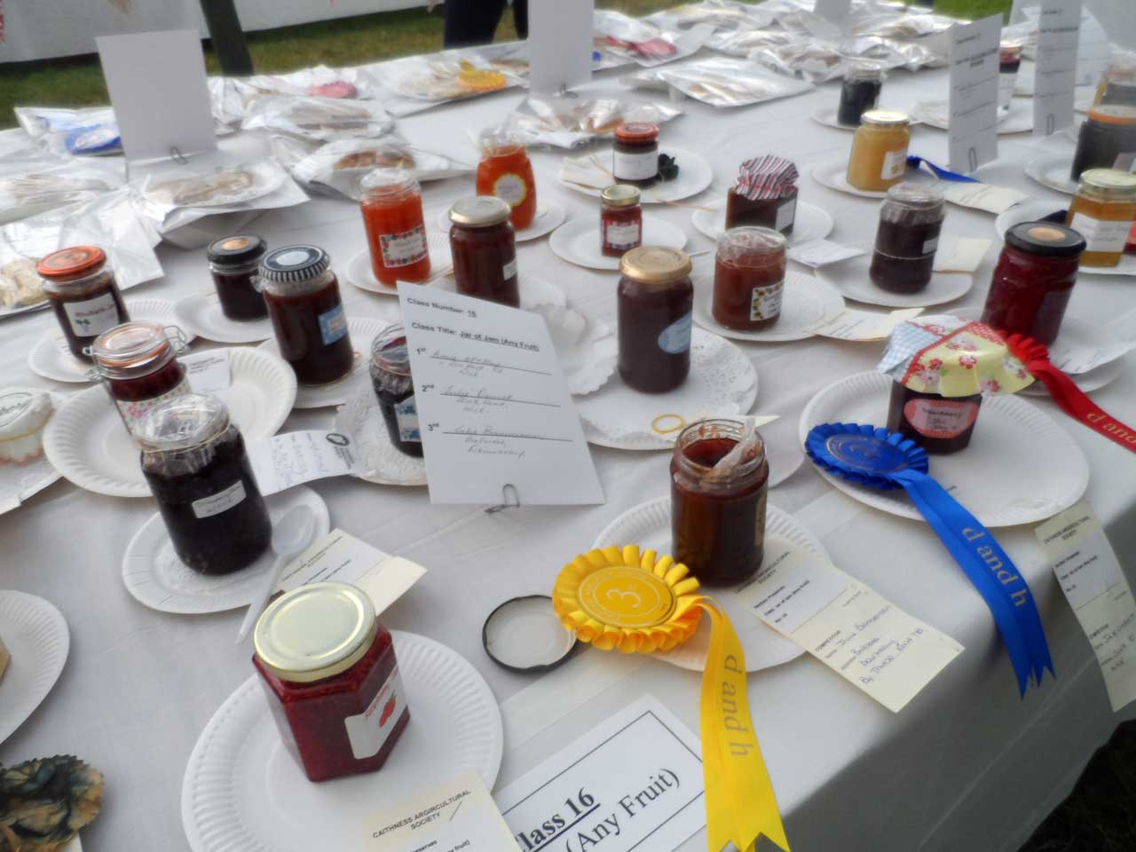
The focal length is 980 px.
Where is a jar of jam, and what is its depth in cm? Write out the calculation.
Location: (329, 678)
Edge pixels: (303, 587), (359, 771)
Span in pixels = √((359 - 303)² + (771 - 587)²) = 192 px
True span ≈ 9.0 cm
Distance = focal length · true span / span in pixels = 980 · 9.0 / 192 = 45.9 cm
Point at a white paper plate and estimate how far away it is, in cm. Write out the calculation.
Location: (973, 474)
Edge pixels: (802, 413), (1086, 485)
Span in pixels = √((1086 - 802)² + (485 - 413)²) = 293 px
True span ≈ 20.1 cm
Distance = focal length · true span / span in pixels = 980 · 20.1 / 293 = 67.2 cm
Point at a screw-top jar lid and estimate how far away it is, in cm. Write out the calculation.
Location: (315, 632)
Edge pixels: (256, 652), (374, 611)
Span in pixels = √((374 - 256)² + (652 - 611)²) = 125 px
True span ≈ 5.7 cm
Distance = focal length · true span / span in pixels = 980 · 5.7 / 125 = 44.7 cm
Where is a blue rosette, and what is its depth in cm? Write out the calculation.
Location: (948, 523)
Edge pixels: (843, 422), (1054, 673)
Span in pixels = √((1054 - 843)² + (673 - 422)²) = 328 px
True span ≈ 20.3 cm
Distance = focal length · true span / span in pixels = 980 · 20.3 / 328 = 60.7 cm
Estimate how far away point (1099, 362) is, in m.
0.759
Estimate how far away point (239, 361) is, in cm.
80.9
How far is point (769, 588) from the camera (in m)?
0.576
